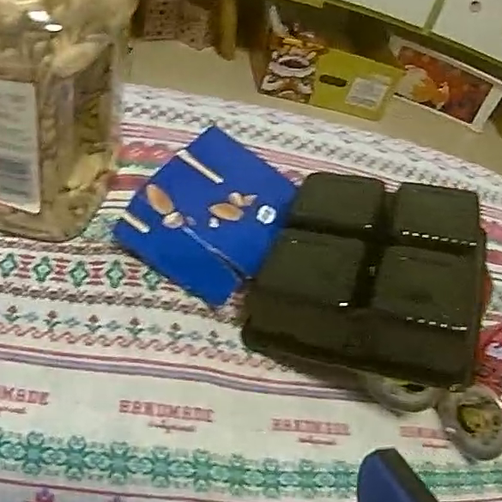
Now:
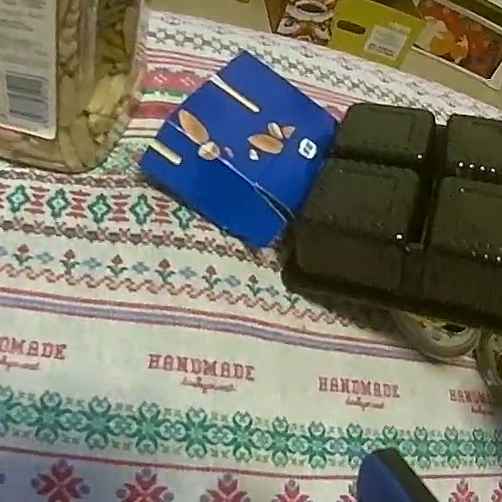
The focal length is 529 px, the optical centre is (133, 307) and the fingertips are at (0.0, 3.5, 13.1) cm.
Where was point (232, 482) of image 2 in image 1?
out of view
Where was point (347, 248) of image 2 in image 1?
[296, 312]
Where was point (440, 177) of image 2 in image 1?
[384, 246]
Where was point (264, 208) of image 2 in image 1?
[223, 271]
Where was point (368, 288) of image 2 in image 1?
[316, 347]
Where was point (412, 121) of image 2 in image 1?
[362, 191]
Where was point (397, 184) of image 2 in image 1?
[344, 254]
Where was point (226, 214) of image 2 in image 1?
[189, 276]
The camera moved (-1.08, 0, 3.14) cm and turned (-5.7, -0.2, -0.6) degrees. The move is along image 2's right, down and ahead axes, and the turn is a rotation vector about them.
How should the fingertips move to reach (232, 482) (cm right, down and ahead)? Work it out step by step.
Same point in image 1: out of view, so can't triangulate
Depth ≈ 17.5 cm
Right of the camera ≈ 3.4 cm
Down from the camera ≈ 6.1 cm
From the fingertips = (right, down, depth) − fingertips = (3.4, 6.1, 17.5) − (0.0, 3.5, 13.1) = (3.4, 2.6, 4.4) cm
Between the fingers? no
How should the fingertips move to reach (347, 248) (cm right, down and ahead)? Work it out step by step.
Same point in image 1: (296, 312)
Lens distortion: too large to triangulate
Depth ≈ 18.8 cm
Right of the camera ≈ 8.1 cm
Down from the camera ≈ -2.2 cm
From the fingertips = (right, down, depth) − fingertips = (8.1, -2.2, 18.8) − (0.0, 3.5, 13.1) = (8.1, -5.7, 5.7) cm
Between the fingers? no
